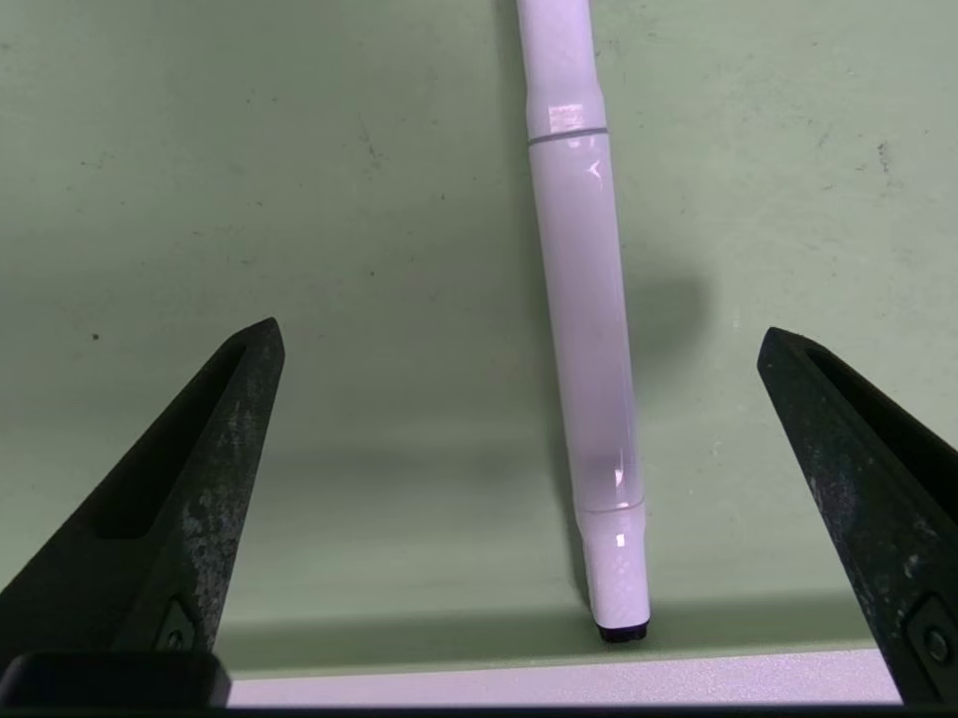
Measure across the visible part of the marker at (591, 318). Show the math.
Actual span ≈ 1.6 cm
Endpoints: (551, 322), (625, 315)
Apparent span = sqrt((625 - 551)^2 + (322 - 315)^2) = 74 px
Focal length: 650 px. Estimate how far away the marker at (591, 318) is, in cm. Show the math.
Distance from the camera = focal length * actual span / apparent span = 650 * 1.6 / 74 = 14.1 cm
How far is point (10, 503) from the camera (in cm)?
16.2
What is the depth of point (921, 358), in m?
0.149
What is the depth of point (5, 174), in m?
0.143
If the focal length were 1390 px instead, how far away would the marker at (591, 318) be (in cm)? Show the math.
Distance from the camera = focal length * actual span / apparent span = 1390 * 1.6 / 74 = 30.1 cm
